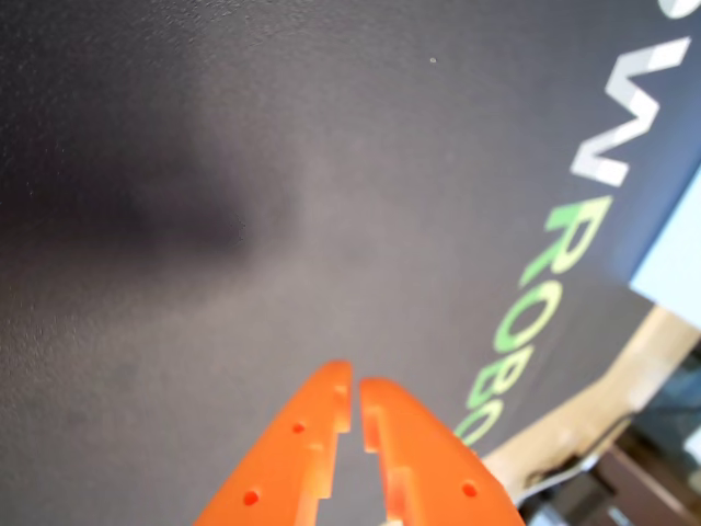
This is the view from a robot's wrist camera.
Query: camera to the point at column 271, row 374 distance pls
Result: The camera is 17.0 cm from the point at column 271, row 374.
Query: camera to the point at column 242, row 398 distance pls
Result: The camera is 16.7 cm from the point at column 242, row 398.
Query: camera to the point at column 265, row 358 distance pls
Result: The camera is 16.2 cm from the point at column 265, row 358.
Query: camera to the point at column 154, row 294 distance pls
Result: The camera is 11.8 cm from the point at column 154, row 294.
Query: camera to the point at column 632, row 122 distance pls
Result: The camera is 23.7 cm from the point at column 632, row 122.
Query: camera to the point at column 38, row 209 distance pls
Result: The camera is 8.9 cm from the point at column 38, row 209.
